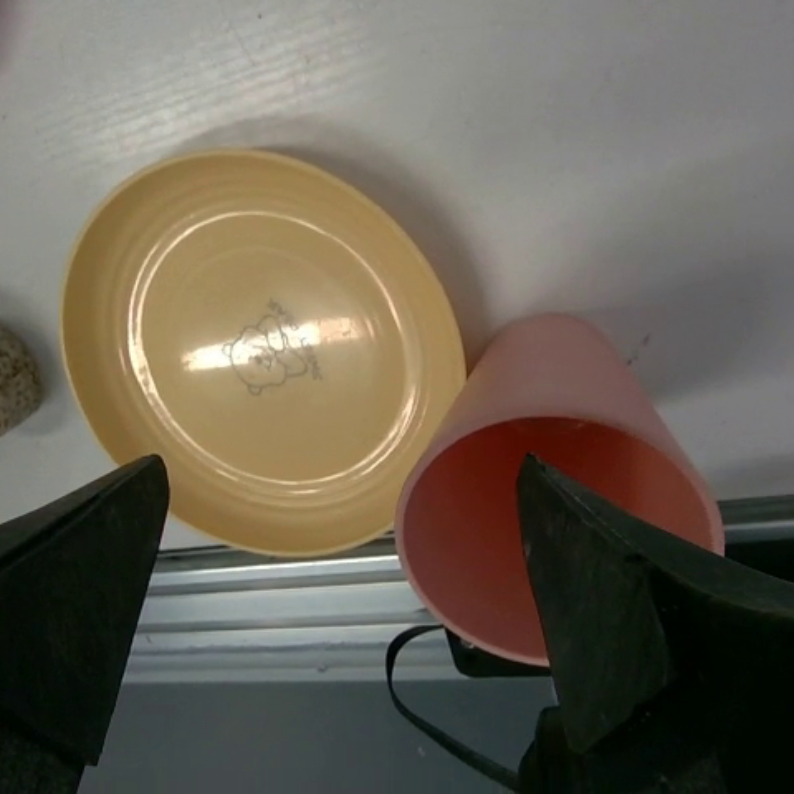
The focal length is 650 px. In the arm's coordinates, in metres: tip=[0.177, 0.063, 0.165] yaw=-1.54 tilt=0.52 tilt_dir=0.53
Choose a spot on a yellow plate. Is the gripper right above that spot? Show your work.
Yellow plate: at (260, 348)
Spot straight below the gripper: (439, 307)
Gap right in the picture ~ -0.090 m
Gap up in the picture ~ -0.033 m
Picture right, in the arm's axes = (cos(yaw), sin(yaw)) = (cos(-1.54), sin(-1.54)) = (0.031, -1.000)
Picture up, in the arm's axes = (-sin(yaw), cos(yaw)) = (1.000, 0.031)
Move = gap right * picture right + gap up * picture up = -0.090 * (0.031, -1.000) + (-0.033) * (1.000, 0.031) = (-0.036, 0.089) m
Goal = tip + move = (0.177, 0.063) + (-0.036, 0.089) = (0.141, 0.152) m
Distance to move = sqrt((-0.036)**2 + 0.089**2) = 0.096 m
Lined up (within 0.02 m)? 0.096 >= 0.02, so no
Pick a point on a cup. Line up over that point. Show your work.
Cup: at (473, 538)
Spot straight below the gripper: (439, 307)
Gap right in the picture ~ 0.027 m
Gap up in the picture ~ -0.059 m
Picture right, in the arm's axes = (cos(yaw), sin(yaw)) = (cos(-1.54), sin(-1.54)) = (0.031, -1.000)
Picture up, in the arm's axes = (-sin(yaw), cos(yaw)) = (1.000, 0.031)
Move = gap right * picture right + gap up * picture up = 0.027 * (0.031, -1.000) + (-0.059) * (1.000, 0.031) = (-0.058, -0.029) m
Goal = tip + move = (0.177, 0.063) + (-0.058, -0.029) = (0.119, 0.034) m
Distance to move = sqrt((-0.058)**2 + (-0.029)**2) = 0.065 m
Lined up already (within 0.02 m)? 0.065 >= 0.02, so no
